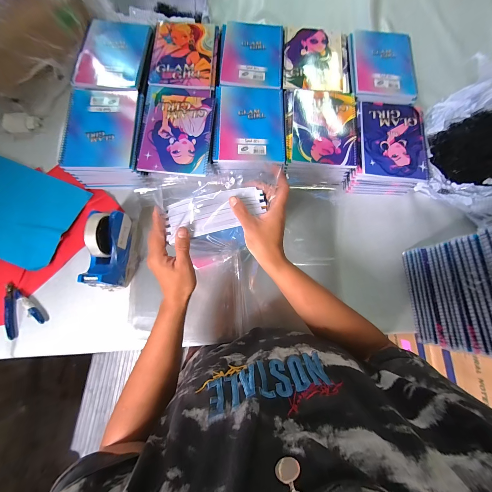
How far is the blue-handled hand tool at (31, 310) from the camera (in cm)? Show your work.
Edge pixels: (12, 283), (12, 340)
Real size parallel to the image plane: about 12.1 cm
Size in pixels = 340 - 283 = 57 px
Focal length: about 220 px
Depth = focal length * real size / size in pixels = 220 * 12.1 / 57 = 46.7 cm
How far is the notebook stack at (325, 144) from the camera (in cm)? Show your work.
Edge pixels: (320, 91), (320, 187)
Real size parallel to the image plane: about 24.1 cm
Size in pixels = 187 - 91 = 96 px
Depth = focal length * real size / size in pixels = 220 * 24.1 / 96 = 55.2 cm
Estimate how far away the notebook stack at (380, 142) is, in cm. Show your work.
Edge pixels: (384, 103), (384, 194)
Real size parallel to the image plane: about 22.5 cm
Size in pixels = 194 - 103 = 91 px
Depth = focal length * real size / size in pixels = 220 * 22.5 / 91 = 54.4 cm
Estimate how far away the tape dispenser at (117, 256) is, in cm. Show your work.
Edge pixels: (111, 211), (111, 289)
Real size parallel to the image plane: about 16.2 cm
Size in pixels = 289 - 211 = 78 px
Depth = focal length * real size / size in pixels = 220 * 16.2 / 78 = 45.7 cm
